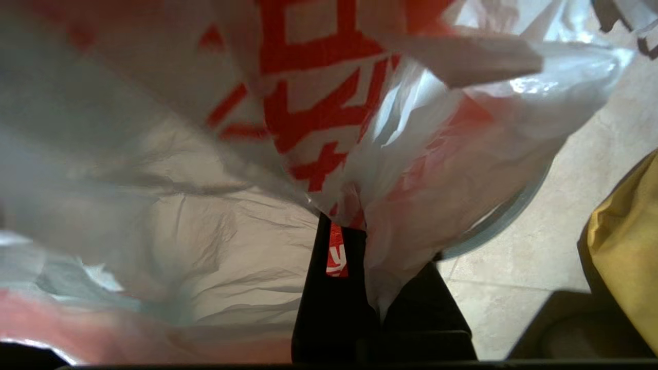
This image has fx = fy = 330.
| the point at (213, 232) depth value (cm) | 32.7 |
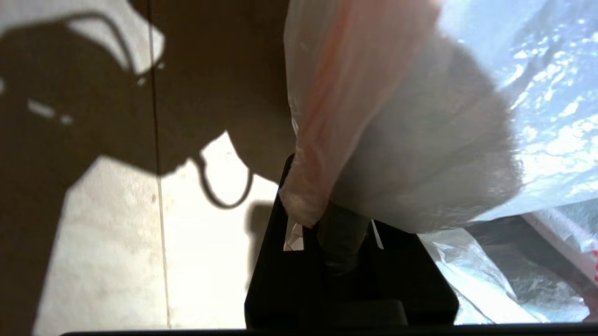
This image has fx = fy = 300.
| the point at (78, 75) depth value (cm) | 28.1 |
